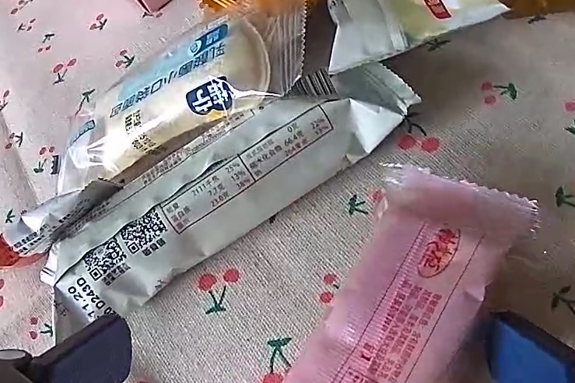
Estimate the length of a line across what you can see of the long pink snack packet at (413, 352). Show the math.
Real size ~ 3.7 cm
Endpoints: (330, 307), (461, 379)
Size in the image = sqrt((461 - 330)**2 + (379 - 307)**2) = 149 px
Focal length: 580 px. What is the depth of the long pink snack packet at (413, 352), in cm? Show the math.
Distance from the camera = focal length * real size / size in the image = 580 * 3.7 / 149 = 14.4 cm
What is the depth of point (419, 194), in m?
0.151
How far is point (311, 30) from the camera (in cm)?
20.2
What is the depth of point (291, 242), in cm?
18.5
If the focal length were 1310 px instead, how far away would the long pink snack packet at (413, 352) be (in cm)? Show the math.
Distance from the camera = focal length * real size / size in the image = 1310 * 3.7 / 149 = 32.5 cm
